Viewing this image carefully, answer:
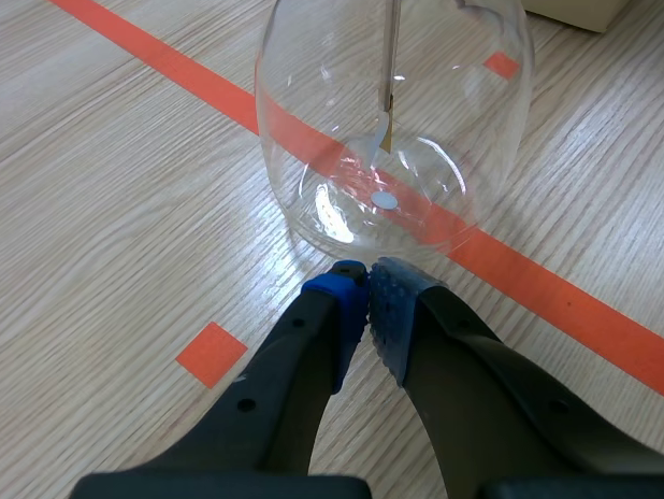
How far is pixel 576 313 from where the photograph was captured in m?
0.156

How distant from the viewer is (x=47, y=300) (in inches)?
7.05

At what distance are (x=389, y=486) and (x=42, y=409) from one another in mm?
129

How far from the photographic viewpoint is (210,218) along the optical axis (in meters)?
0.195

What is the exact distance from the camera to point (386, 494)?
130mm

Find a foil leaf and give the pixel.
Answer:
[386,129]

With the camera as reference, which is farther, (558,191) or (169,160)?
(169,160)

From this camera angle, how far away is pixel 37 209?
208 millimetres

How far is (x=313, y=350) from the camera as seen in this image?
0.084 metres

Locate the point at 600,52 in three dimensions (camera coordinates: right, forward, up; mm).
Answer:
(148, 233, 109)

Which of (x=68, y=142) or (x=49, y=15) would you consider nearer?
(x=68, y=142)

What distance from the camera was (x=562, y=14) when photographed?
244 millimetres

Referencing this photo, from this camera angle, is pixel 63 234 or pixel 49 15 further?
pixel 49 15

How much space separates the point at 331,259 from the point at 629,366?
0.115 m

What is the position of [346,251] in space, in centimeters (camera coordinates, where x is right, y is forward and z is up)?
(0.6, 17.5, -0.1)

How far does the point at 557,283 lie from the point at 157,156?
19.6 cm

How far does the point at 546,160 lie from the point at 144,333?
0.630 feet

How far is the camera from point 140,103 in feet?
0.799
